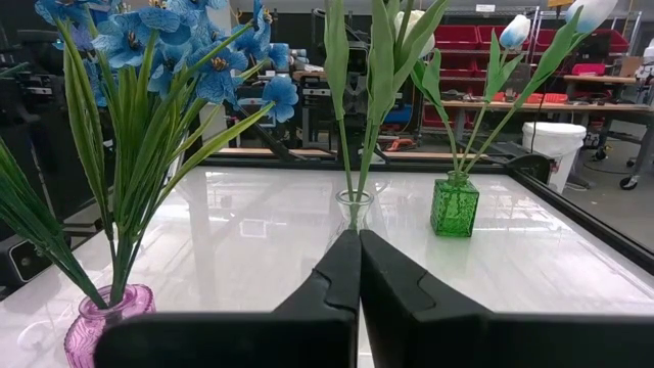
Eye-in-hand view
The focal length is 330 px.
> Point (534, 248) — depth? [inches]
17.4 inches
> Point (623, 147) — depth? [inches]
145.5 inches
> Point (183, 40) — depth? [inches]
6.4 inches
